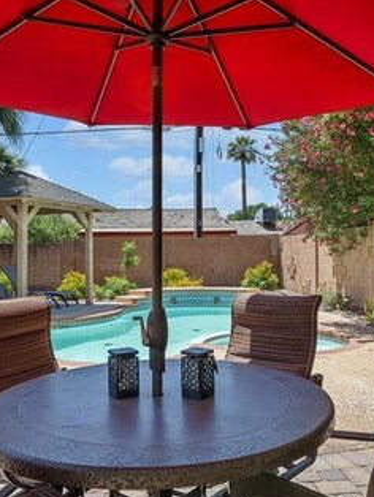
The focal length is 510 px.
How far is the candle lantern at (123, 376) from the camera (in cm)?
207.2
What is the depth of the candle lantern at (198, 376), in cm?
206.1
